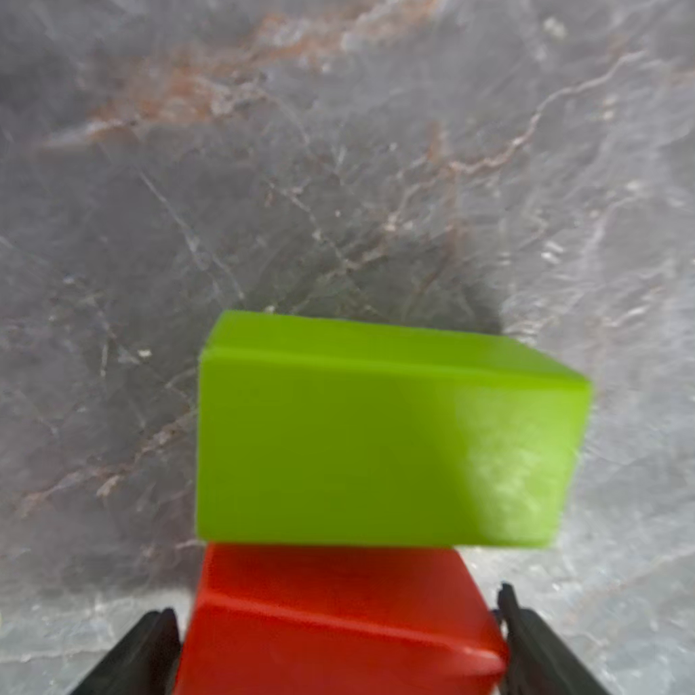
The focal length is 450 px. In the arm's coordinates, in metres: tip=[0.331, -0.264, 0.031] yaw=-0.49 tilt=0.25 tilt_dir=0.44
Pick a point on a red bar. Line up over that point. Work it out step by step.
Red bar: pixel (329, 667)
Spot straight below the gripper: (330, 642)
Offset right in the picture ~ -0.002 m
Offset up in the picture ~ 0.010 m (measured parallel to the ground, though from here the point appears below the landing spot)
Picture right, in the arm's axes = (cos(yaw), sin(yaw)) = (cos(-0.49), sin(-0.49)) = (0.882, -0.471)
Picture up, in the arm's axes = (-sin(yaw), cos(yaw)) = (0.471, 0.882)
Move = offset right * picture right + offset up * picture up = -0.002 * (0.882, -0.471) + 0.010 * (0.471, 0.882) = (0.003, 0.010) m
Goal = tip + move = (0.331, -0.264) + (0.003, 0.010) = (0.334, -0.254) m
Length of the move = sqrt(0.003**2 + 0.010**2) = 0.010 m
Lined up before the move (within 0.02 m)? 0.010 < 0.02, so yes
